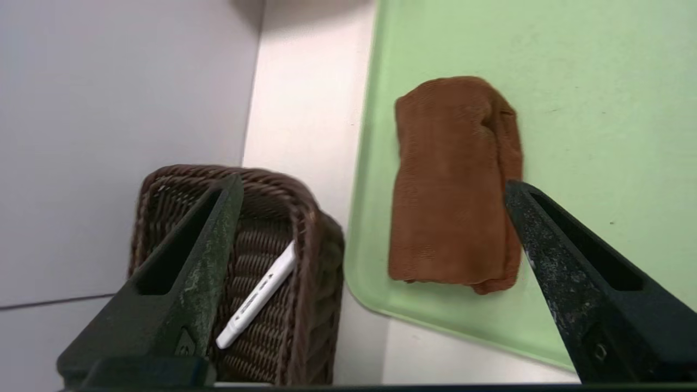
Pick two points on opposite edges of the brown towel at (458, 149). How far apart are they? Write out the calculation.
True size ≈ 12.1 cm
Edge pixels: (453, 283), (462, 77)
Apparent size = √((462 - 453)² + (283 - 77)²) = 206 px
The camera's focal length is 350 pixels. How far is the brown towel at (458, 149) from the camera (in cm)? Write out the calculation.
Depth = focal length × true size / apparent size = 350 × 12.1 / 206 = 20.6 cm
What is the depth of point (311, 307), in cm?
21.1
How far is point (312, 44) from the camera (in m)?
0.361
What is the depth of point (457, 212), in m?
0.200
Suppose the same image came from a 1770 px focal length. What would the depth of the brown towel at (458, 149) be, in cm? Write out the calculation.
Depth = focal length × true size / apparent size = 1770 × 12.1 / 206 = 104.0 cm
